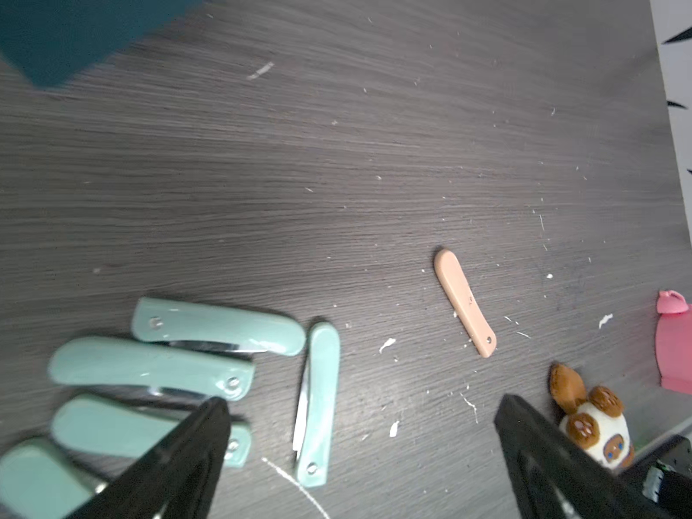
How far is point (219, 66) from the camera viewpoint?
0.199 metres

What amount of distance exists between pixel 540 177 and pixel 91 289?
0.411 m

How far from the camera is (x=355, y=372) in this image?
0.717 feet

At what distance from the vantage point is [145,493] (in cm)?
6.4

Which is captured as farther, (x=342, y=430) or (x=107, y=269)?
(x=342, y=430)

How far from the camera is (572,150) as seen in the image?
1.160 feet

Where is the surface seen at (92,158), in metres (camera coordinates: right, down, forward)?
(-0.144, -0.054, 0.169)

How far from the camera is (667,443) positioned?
359 millimetres

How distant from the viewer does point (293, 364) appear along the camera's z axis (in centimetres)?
20.3

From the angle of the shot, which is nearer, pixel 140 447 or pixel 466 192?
pixel 140 447

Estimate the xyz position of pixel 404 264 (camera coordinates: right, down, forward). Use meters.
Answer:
(0.050, 0.004, 0.242)

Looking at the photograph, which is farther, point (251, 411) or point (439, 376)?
point (439, 376)

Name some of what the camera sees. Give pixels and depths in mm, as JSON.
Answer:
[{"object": "peach knife", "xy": [466, 303], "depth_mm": 251}, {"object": "mint knives", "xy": [213, 330], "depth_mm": 179}]

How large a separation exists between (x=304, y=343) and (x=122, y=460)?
0.364ft

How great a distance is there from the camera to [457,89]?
284 millimetres

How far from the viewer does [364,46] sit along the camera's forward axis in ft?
0.805

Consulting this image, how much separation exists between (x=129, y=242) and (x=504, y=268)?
0.309 meters

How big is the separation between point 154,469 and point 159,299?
0.124 meters
